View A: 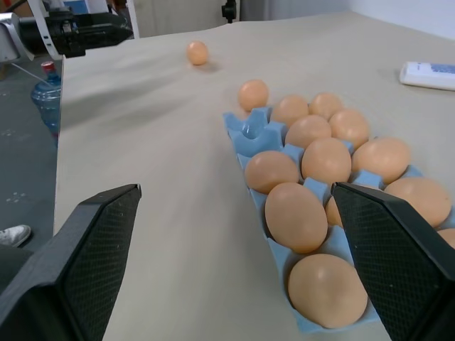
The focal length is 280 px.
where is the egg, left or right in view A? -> right
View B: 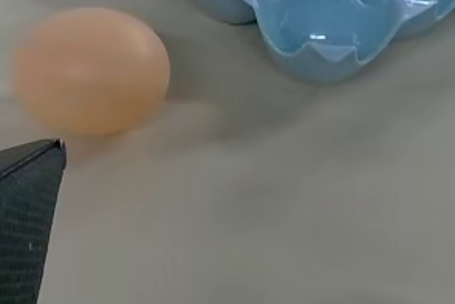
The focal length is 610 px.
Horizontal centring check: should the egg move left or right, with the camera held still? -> right
